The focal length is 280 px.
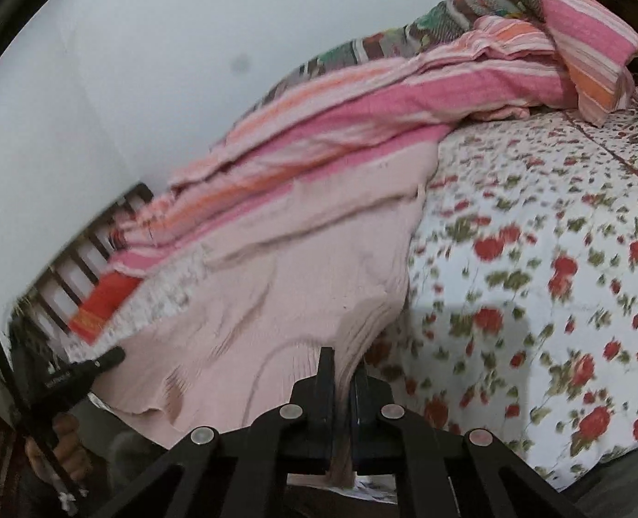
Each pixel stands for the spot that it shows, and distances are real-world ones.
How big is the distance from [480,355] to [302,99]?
2.003 feet

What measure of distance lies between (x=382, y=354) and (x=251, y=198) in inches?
24.78

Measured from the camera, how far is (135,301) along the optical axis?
0.70 metres

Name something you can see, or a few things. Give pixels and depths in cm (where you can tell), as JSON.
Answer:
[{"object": "slatted headboard", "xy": [73, 265]}, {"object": "garment", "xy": [267, 302], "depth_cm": 29.0}]

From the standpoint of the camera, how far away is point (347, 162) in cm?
56.7

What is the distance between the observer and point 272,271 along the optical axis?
12.99 inches

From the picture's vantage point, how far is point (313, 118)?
1.842 feet

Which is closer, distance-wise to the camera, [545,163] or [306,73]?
[545,163]

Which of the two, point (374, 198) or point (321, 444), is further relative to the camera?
point (374, 198)

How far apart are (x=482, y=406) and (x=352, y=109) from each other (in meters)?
0.55

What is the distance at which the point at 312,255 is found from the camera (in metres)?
0.32

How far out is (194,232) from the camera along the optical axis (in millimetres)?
835

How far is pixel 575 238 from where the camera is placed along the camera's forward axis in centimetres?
14.3

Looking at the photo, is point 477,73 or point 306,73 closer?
point 477,73

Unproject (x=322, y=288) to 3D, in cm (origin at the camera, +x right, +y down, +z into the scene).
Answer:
(0.3, 2.7, 26.2)

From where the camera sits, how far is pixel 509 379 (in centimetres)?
13.0

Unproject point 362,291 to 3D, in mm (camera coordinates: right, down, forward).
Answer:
(35, 27, 229)

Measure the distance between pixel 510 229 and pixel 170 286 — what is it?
2.105 feet
